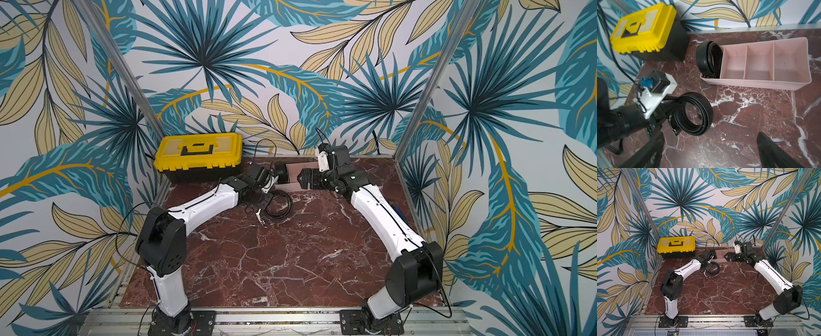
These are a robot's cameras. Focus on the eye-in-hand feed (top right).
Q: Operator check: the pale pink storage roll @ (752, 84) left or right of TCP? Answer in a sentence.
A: The pale pink storage roll @ (752, 84) is positioned to the gripper's right.
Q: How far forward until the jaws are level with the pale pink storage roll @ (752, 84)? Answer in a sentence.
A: Measured along the approach axis, the fingertips are short of the pale pink storage roll @ (752, 84) by 0.198 m.
